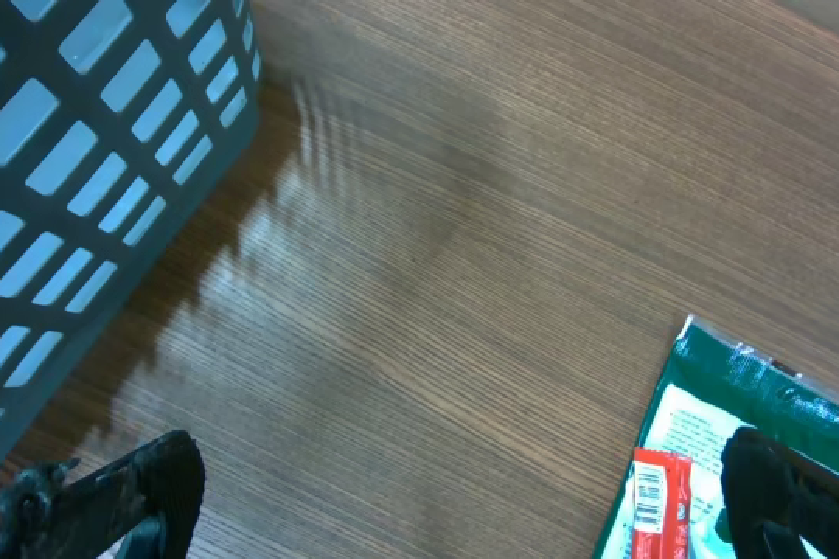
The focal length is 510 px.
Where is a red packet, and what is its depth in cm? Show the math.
Location: (662, 496)
Edges: (634, 503), (690, 503)
Size in the image = 690 - 634 = 56 px
Physical size: about 3.1 cm
Depth = focal length * physical size / size in the image = 510 * 3.1 / 56 = 28.2 cm
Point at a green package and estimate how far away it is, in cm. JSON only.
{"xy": [724, 388], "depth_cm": 29.3}
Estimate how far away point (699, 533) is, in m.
0.269
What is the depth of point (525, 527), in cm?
26.5
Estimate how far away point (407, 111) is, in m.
0.325
